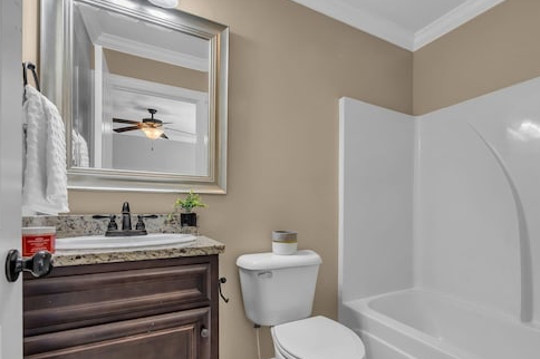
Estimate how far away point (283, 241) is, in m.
1.682
